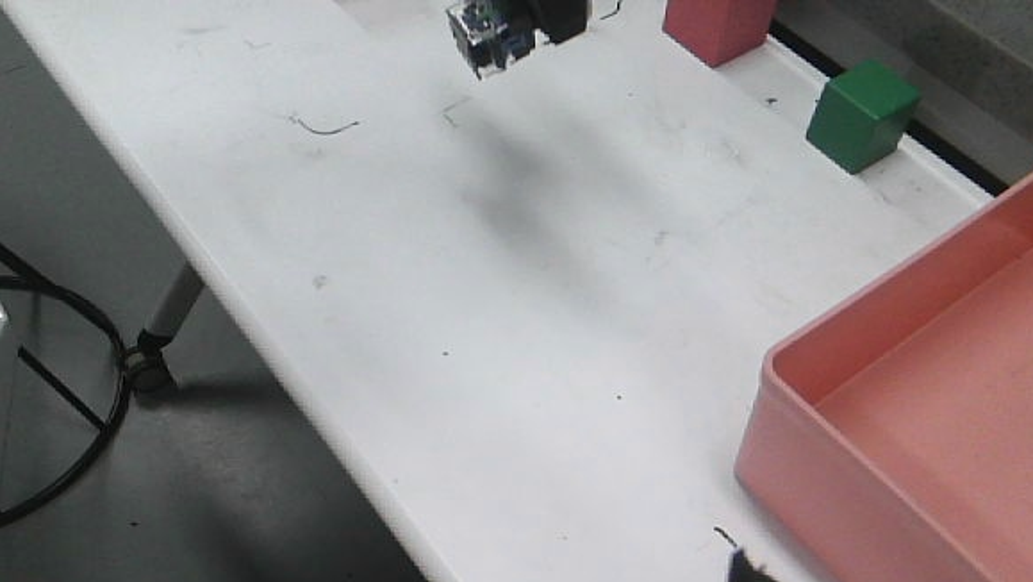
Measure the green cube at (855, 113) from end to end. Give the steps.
Actual size ≈ 6.1 cm
Edge pixels: (821, 96), (899, 135)
Apparent size = √((899 − 821)² + (135 − 96)²) = 87 px
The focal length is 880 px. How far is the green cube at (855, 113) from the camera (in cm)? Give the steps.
Depth = focal length × actual size ÷ apparent size = 880 × 6.1 ÷ 87 = 61.7 cm
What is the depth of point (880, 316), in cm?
47.5
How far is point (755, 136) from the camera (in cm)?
64.1
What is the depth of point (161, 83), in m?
0.626
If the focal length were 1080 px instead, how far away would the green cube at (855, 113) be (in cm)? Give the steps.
Depth = focal length × actual size ÷ apparent size = 1080 × 6.1 ÷ 87 = 75.7 cm
